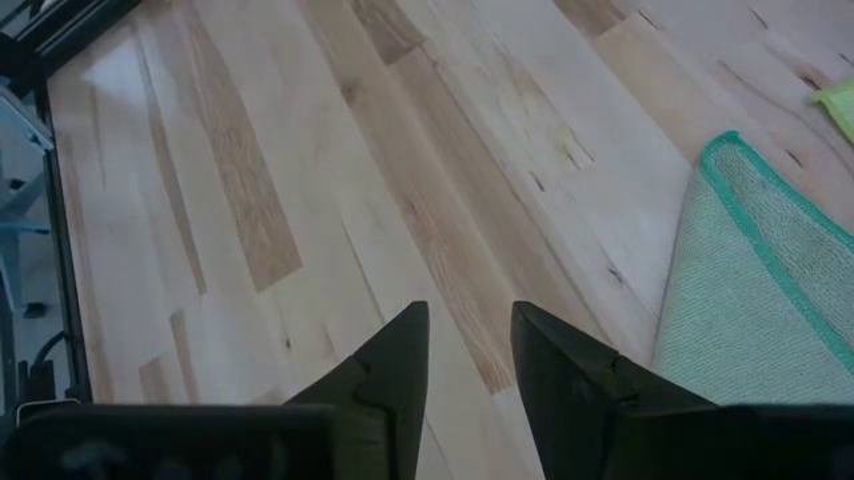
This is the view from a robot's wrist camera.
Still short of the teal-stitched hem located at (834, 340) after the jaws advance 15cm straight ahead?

No.

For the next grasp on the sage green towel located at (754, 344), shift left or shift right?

Right.

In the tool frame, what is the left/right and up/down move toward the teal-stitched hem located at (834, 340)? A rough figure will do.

0.19m to the right, 0.07m down.

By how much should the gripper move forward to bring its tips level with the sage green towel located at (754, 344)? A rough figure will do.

Approx. 0.10m.

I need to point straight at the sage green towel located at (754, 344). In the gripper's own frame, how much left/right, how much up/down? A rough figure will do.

0.16m to the right, 0.07m down.

